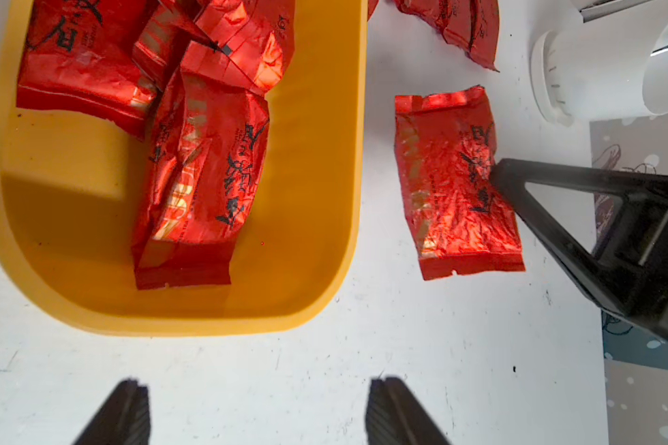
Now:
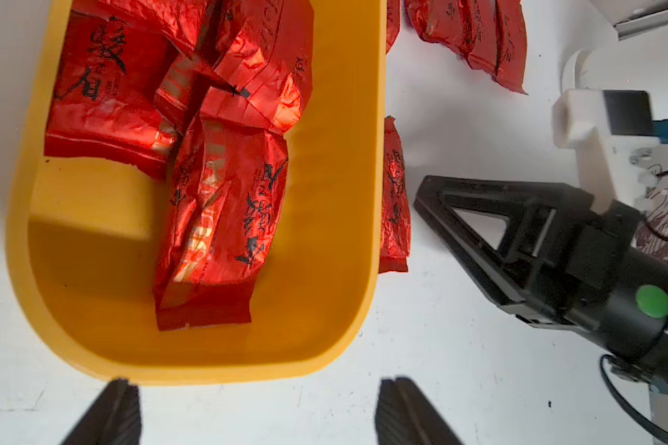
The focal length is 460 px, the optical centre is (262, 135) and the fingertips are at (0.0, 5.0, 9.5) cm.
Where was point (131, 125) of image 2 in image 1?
[108, 79]
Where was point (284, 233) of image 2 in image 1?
[264, 195]
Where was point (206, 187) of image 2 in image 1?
[187, 144]
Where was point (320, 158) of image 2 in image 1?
[301, 121]
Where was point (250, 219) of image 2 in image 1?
[231, 180]
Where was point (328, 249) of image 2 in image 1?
[308, 212]
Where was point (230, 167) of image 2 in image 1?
[211, 125]
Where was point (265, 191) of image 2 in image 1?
[246, 151]
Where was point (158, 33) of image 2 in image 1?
out of view
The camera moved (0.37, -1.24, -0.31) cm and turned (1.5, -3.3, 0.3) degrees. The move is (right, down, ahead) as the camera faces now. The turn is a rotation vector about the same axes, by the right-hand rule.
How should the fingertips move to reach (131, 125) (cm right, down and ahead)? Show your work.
In image 1: (108, 79)
Lens distortion: small, but non-square pixels can throw off triangulation
Estimated depth ~ 20.1 cm
Right of the camera = (x - centre x) * depth / focal length = (131 - 262) * 20.1 / 460 = -5.7 cm
Down from the camera = (y - centre y) * depth / focal length = (125 - 135) * 20.1 / 460 = -0.4 cm
From the fingertips = (right, down, depth) - fingertips = (-5.7, -0.4, 20.1) - (0.0, 5.0, 9.5) = (-5.7, -5.4, 10.6) cm
Would the fingertips close on that exact spot? no
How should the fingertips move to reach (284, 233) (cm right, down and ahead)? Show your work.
In image 1: (264, 195)
Lens distortion: small, but non-square pixels can throw off triangulation
Estimated depth ~ 25.9 cm
Right of the camera ~ 1.3 cm
Down from the camera ~ 5.1 cm
From the fingertips = (right, down, depth) - fingertips = (1.3, 5.1, 25.9) - (0.0, 5.0, 9.5) = (1.3, 0.1, 16.4) cm
Would the fingertips close on that exact spot? no
